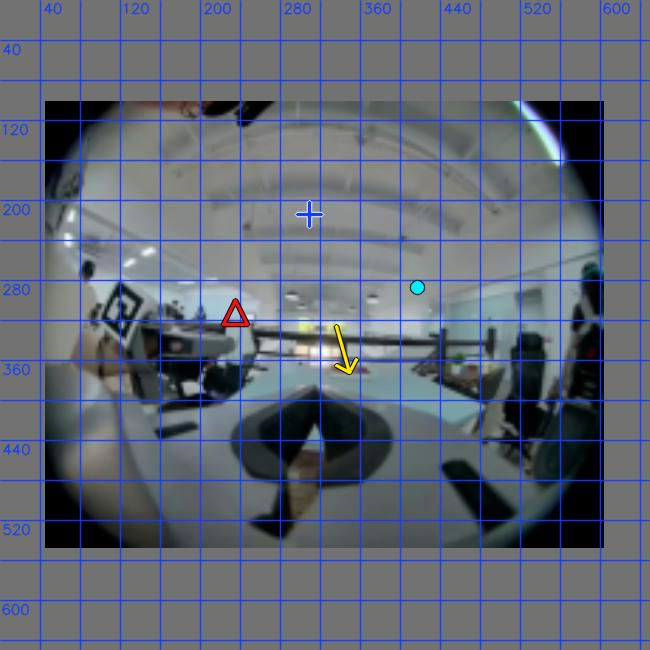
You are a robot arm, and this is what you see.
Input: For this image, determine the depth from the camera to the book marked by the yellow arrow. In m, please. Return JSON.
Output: {"answer_m": 0.88}
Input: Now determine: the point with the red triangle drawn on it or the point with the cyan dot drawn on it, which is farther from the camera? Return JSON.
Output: {"answer": "point with the red triangle drawn on it"}
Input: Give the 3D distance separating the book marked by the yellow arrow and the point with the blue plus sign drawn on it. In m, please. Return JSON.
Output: {"answer_m": 3.76}
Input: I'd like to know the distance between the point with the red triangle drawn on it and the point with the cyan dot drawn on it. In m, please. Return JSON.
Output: {"answer_m": 7.35}
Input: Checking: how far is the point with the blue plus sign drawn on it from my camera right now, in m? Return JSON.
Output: {"answer_m": 2.84}
